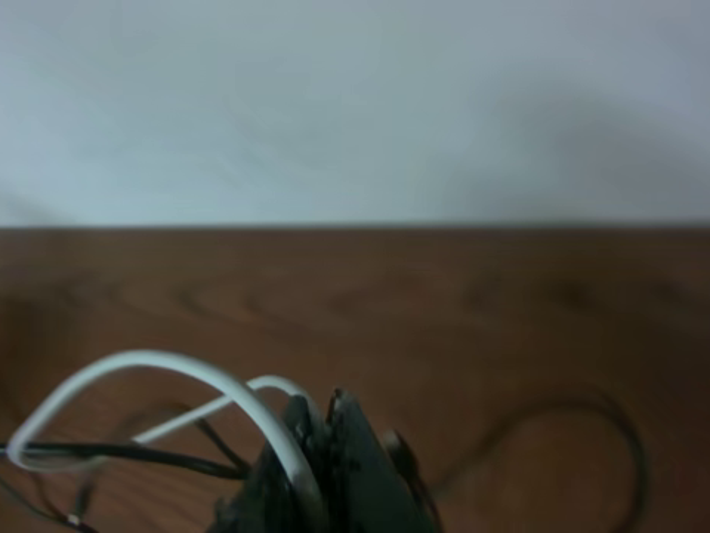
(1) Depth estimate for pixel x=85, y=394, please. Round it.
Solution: 52 centimetres
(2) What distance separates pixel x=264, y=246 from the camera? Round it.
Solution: 59 centimetres
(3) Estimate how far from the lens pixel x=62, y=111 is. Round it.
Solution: 48 centimetres
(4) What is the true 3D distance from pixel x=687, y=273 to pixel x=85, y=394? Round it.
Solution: 63 centimetres
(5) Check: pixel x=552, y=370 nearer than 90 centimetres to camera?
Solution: yes
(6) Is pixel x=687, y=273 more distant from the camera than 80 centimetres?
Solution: no
